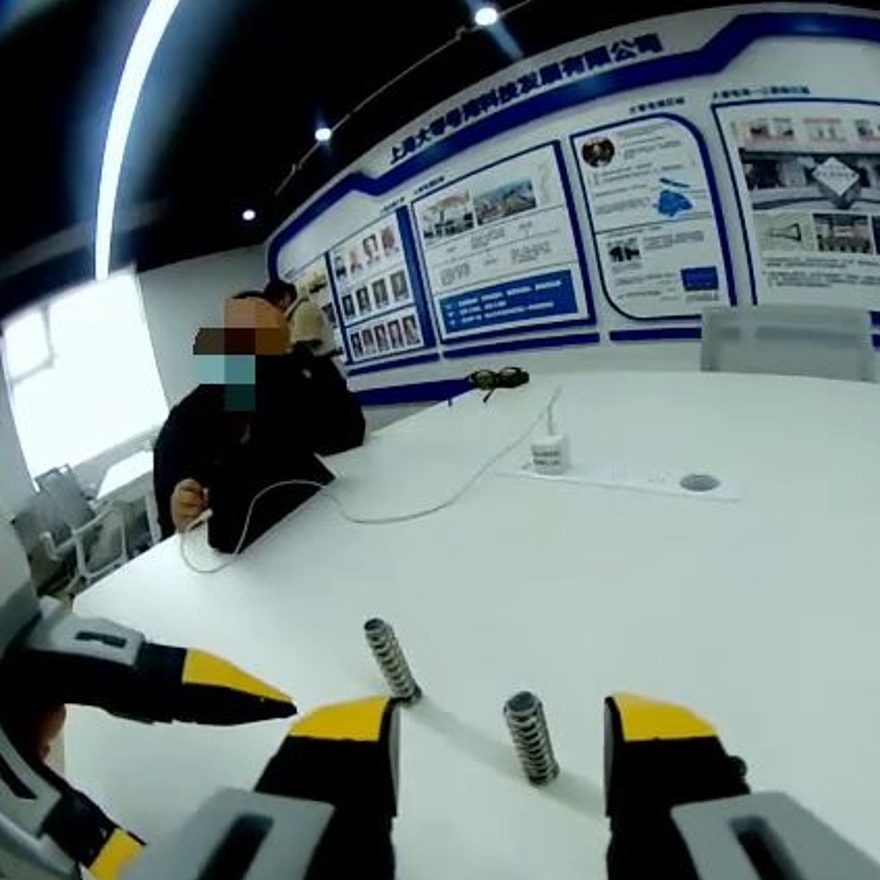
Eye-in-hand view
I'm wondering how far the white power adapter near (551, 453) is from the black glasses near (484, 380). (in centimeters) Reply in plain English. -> Between the black glasses near (484, 380) and the white power adapter near (551, 453), the distance is 66.0 cm.
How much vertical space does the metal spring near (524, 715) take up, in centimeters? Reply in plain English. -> As it sits, the metal spring near (524, 715) is 5.7 cm tall.
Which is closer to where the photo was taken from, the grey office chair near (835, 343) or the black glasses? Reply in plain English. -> Between the grey office chair near (835, 343) and the black glasses, the lens is nearest to the grey office chair.
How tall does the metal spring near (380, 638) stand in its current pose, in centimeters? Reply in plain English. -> In this pose, the height of the metal spring near (380, 638) is 5.7 cm.
